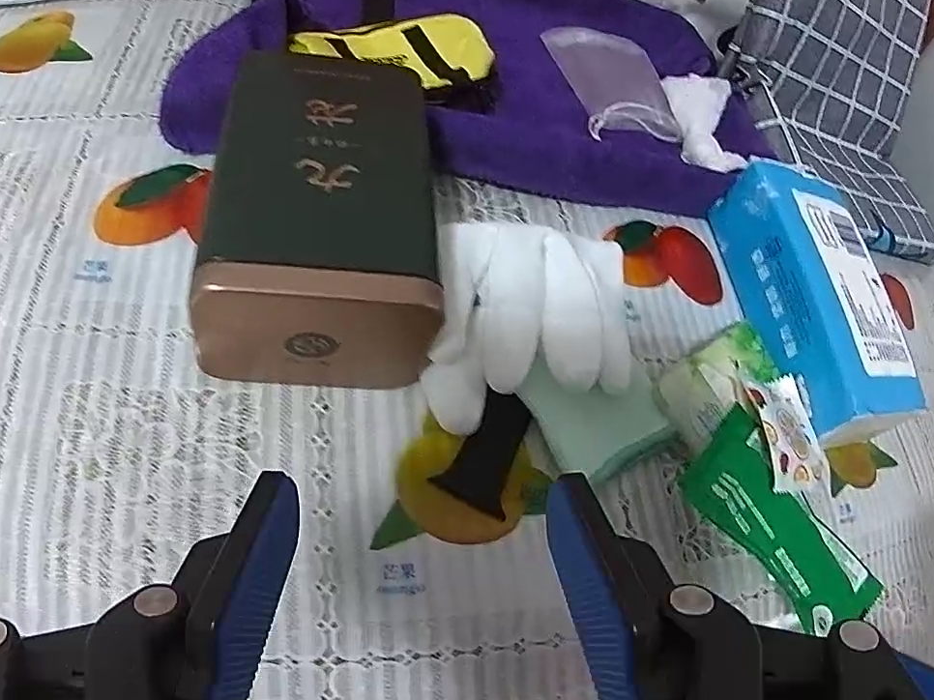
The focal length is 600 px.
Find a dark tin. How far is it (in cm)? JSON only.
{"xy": [322, 225], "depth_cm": 18.2}
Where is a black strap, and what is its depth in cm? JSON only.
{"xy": [481, 448], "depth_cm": 22.8}
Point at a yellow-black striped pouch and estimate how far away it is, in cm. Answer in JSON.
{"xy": [404, 46], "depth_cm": 30.8}
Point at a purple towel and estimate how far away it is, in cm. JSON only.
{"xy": [529, 151], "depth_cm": 27.6}
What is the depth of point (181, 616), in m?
0.072
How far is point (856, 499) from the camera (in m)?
0.262
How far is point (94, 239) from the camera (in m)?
0.229
